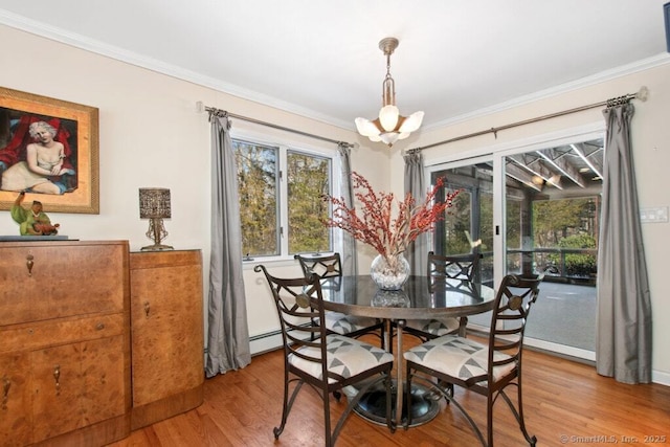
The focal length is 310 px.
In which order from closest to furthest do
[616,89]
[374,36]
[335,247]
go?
[374,36]
[616,89]
[335,247]

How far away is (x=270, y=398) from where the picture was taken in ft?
7.25

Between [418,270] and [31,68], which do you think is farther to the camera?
[418,270]

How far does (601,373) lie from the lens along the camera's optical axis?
251 centimetres

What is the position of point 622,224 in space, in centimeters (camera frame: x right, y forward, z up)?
(230, 248, -1)

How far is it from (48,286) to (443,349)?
2.17 metres

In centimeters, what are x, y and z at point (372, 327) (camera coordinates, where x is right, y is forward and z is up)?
(28, 237, -79)

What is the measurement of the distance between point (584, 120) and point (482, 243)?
4.89ft

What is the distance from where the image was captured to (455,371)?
5.23 ft

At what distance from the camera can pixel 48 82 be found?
6.73ft

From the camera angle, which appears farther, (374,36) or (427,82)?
(427,82)

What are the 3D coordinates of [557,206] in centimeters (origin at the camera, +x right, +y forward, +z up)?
(218, 303, 16)

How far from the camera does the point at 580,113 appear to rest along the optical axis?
2801 mm

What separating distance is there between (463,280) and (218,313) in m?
2.03

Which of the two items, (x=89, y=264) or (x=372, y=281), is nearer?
(x=89, y=264)

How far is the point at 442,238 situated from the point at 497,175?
1002mm

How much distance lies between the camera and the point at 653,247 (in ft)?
8.02

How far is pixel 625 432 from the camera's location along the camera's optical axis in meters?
1.79

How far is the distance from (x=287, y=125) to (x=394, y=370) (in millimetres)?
2617

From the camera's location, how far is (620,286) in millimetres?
2453

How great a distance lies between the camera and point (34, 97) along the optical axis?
1990 mm

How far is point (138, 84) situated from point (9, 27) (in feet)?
2.32

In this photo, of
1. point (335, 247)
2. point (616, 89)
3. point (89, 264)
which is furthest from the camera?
point (335, 247)
